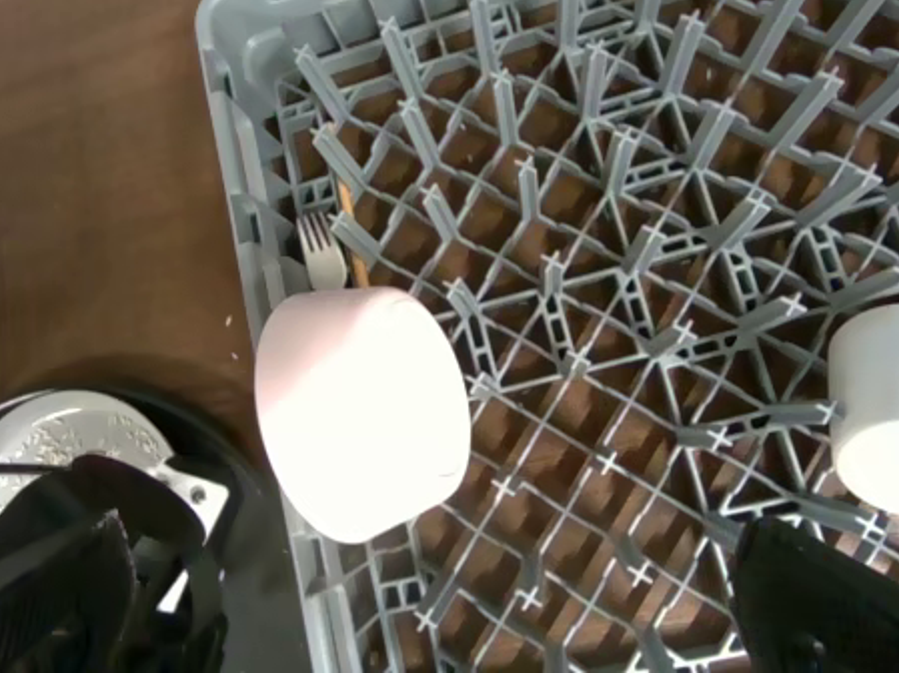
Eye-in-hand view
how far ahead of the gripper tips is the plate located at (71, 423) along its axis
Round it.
Looking down the gripper's axis, the fingertips are behind the plate located at (71, 423) by 0.31m.
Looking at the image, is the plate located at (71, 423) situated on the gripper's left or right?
Relative to the gripper, the plate located at (71, 423) is on the left.
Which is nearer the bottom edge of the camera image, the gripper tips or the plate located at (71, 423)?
The gripper tips are closer to the bottom edge than the plate located at (71, 423).
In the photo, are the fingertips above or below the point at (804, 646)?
The fingertips appear above the point at (804, 646) in the photo.
